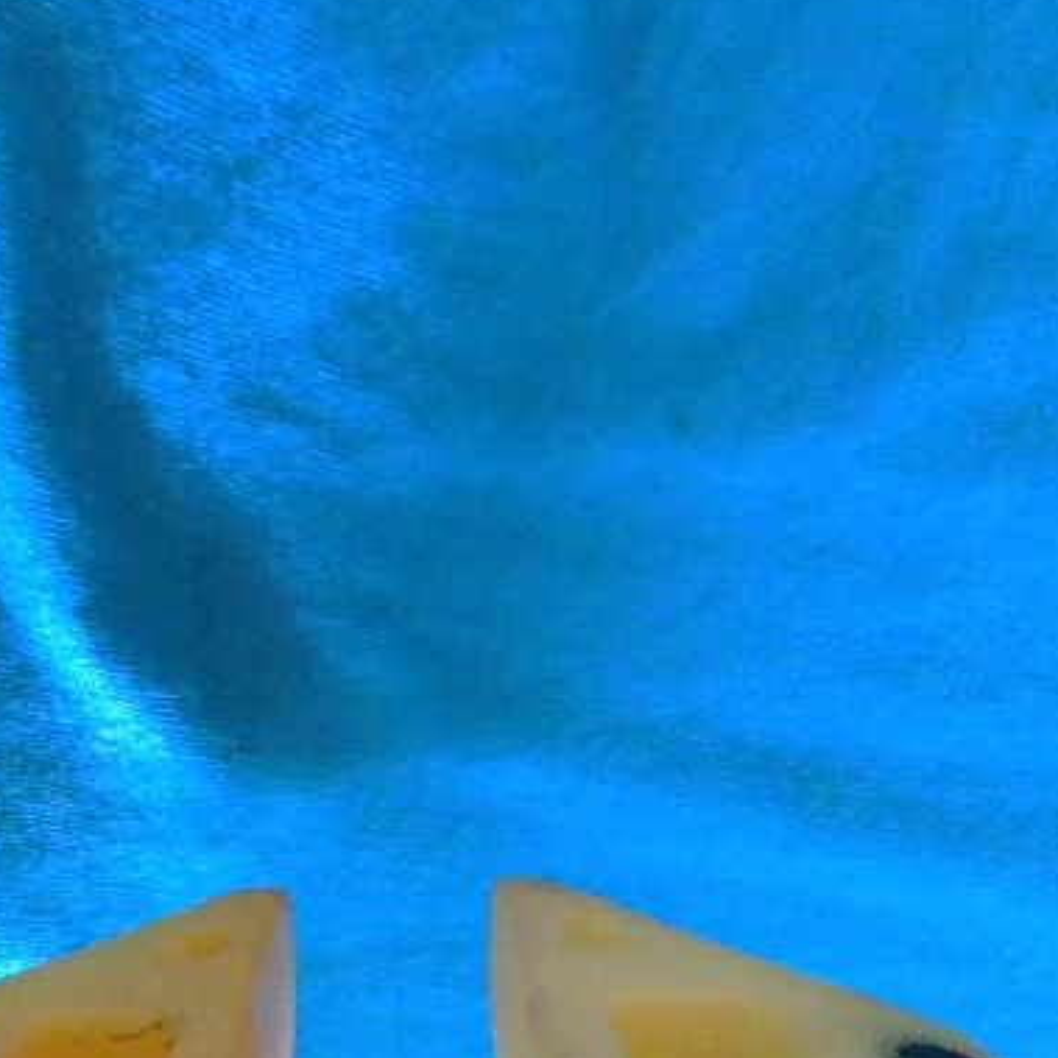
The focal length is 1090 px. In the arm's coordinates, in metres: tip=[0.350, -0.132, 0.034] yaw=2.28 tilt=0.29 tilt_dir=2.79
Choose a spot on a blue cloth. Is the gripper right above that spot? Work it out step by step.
Blue cloth: at (372, 392)
Spot straight below the gripper: (346, 827)
Error right in the picture ≈ 0.003 m
Error up in the picture ≈ 0.045 m
Picture right, in the arm's axes = (cos(yaw), sin(yaw)) = (cos(2.28), sin(2.28)) = (-0.651, 0.759)
Picture up, in the arm's axes = (-sin(yaw), cos(yaw)) = (-0.759, -0.651)
Move = error right × picture right + error up × picture up = 0.003 × (-0.651, 0.759) + 0.045 × (-0.759, -0.651) = (-0.036, -0.027) m
Target = tip + move = (0.350, -0.132) + (-0.036, -0.027) = (0.314, -0.159) m
Length of the move = √((-0.036)² + (-0.027)²) = 0.045 m
Lined up (within 0.02 m)? 0.045 ≥ 0.02, so no
